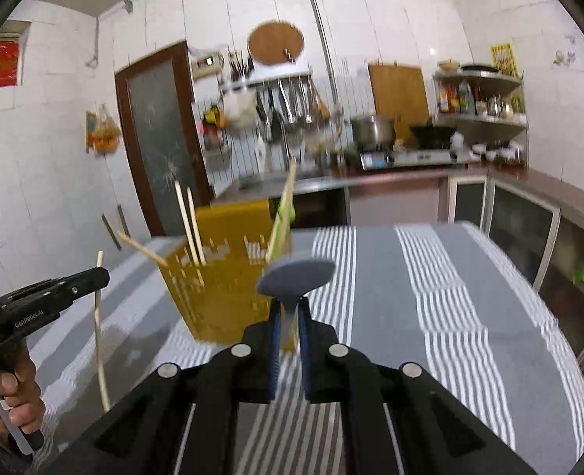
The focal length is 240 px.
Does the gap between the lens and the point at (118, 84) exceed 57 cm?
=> yep
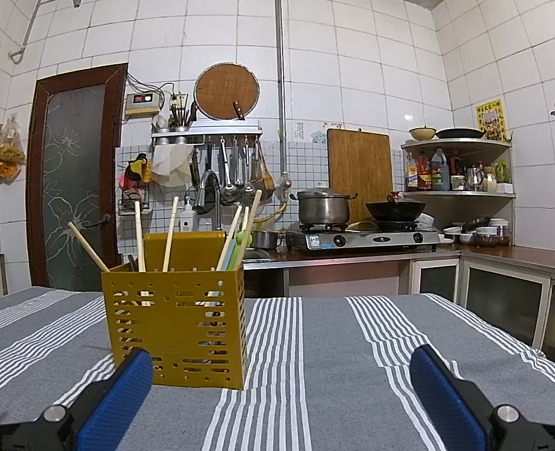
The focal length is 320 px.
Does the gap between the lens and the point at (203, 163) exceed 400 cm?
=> nope
